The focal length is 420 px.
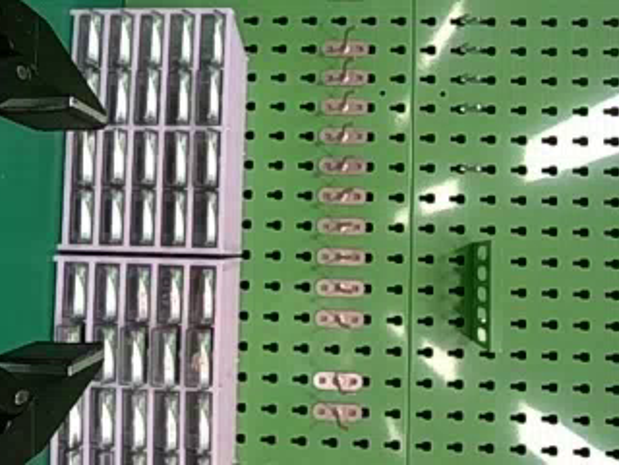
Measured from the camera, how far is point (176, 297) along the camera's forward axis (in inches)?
20.30

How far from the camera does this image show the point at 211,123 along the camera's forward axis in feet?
1.749

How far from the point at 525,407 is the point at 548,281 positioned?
0.661 feet

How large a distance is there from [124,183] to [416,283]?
461mm

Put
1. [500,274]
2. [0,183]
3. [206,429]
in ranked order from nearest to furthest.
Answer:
[0,183] → [206,429] → [500,274]

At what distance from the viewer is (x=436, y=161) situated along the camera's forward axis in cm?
68.9

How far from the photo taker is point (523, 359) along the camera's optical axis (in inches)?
26.51

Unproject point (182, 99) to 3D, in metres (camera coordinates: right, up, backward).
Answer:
(-0.164, 0.171, -0.532)

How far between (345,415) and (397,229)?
31.0 centimetres

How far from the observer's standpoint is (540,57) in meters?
0.700

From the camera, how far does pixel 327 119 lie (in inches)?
27.25

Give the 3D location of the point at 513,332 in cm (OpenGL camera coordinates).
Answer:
(32.2, -15.8, -67.4)

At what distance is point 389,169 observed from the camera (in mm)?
690

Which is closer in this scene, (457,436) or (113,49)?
(113,49)

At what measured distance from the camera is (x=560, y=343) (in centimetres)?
67.2

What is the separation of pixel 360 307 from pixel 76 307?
41.2 cm

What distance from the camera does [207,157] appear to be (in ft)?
1.742

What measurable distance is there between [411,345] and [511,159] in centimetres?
34.1

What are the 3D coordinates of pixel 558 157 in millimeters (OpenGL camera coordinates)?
(399, 120, -691)

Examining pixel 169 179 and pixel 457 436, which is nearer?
pixel 169 179

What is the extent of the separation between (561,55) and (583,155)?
169 mm

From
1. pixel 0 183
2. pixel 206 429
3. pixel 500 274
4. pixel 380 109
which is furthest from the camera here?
pixel 380 109

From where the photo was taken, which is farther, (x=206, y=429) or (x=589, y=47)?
(x=589, y=47)
